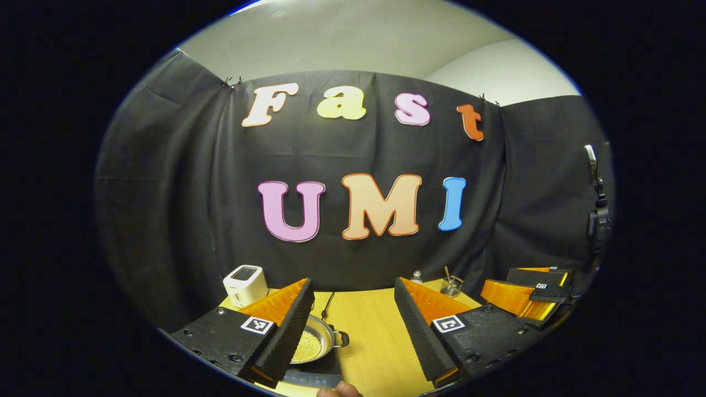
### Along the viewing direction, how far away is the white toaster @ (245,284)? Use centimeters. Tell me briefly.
Close to 51.2 cm.

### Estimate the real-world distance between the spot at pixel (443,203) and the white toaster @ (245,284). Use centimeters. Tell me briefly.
Estimated: 95.7 cm.

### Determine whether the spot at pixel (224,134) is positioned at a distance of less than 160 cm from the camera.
Yes

